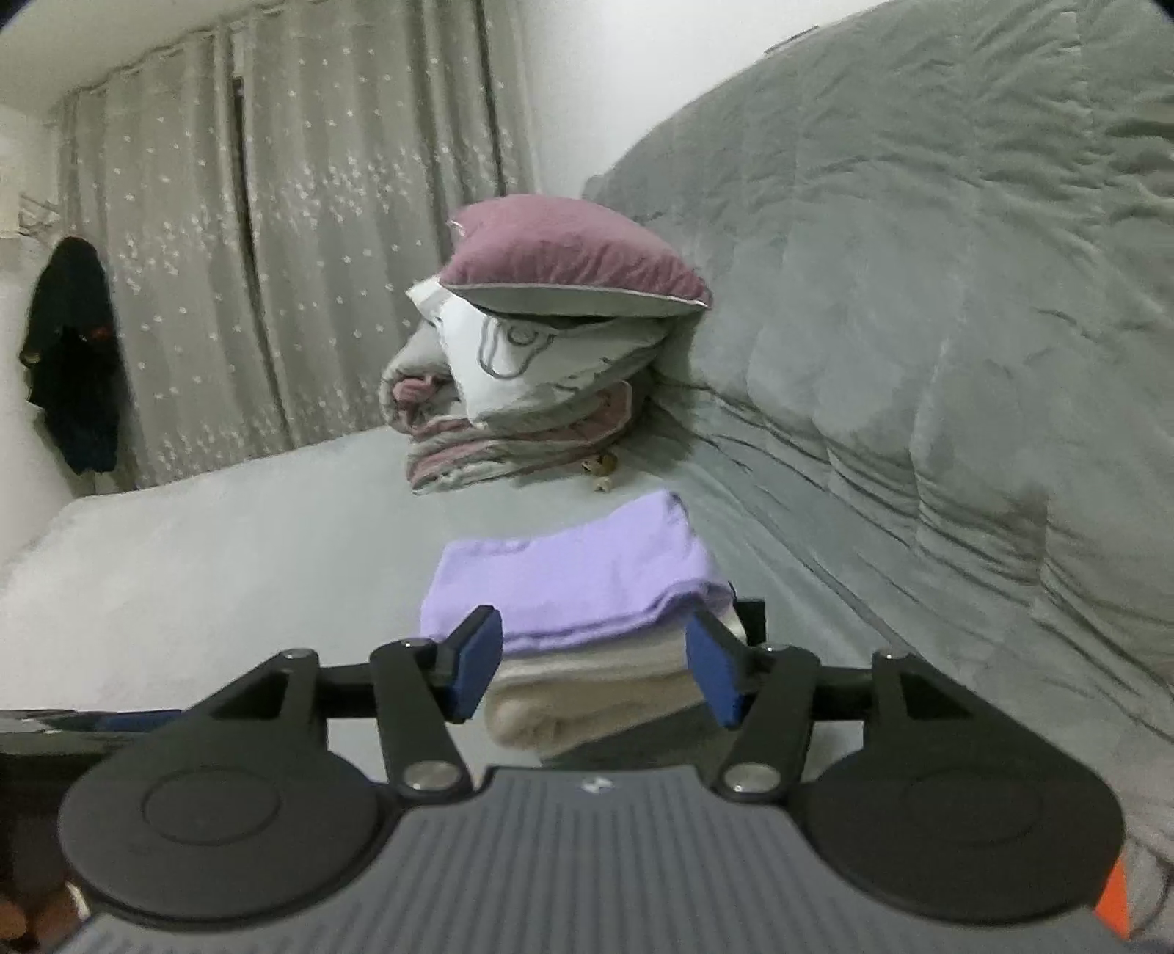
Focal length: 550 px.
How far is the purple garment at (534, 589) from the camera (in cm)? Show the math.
Actual span ≈ 19.4 cm
Endpoints: (420, 618), (704, 547)
Span in pixels = √((704 − 420)² + (618 − 547)²) = 293 px
Depth = focal length × actual span ÷ span in pixels = 550 × 19.4 ÷ 293 = 36.4 cm
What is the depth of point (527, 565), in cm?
38.3
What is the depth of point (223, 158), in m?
1.74
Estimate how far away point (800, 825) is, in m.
0.05
